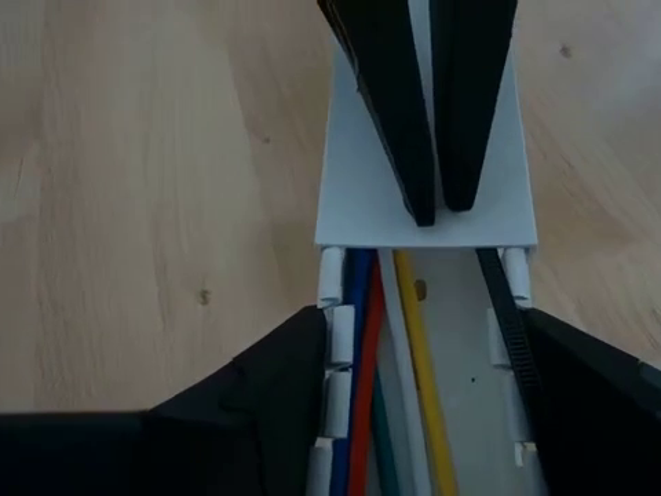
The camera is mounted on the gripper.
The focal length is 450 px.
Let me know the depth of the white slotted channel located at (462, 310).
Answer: 13.8 centimeters
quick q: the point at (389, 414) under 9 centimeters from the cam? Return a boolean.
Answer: False
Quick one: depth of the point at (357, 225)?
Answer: 10.6 centimeters
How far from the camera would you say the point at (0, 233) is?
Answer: 19.3 centimeters
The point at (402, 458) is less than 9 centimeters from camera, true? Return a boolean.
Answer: False
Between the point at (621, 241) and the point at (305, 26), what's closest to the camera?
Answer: The point at (621, 241)
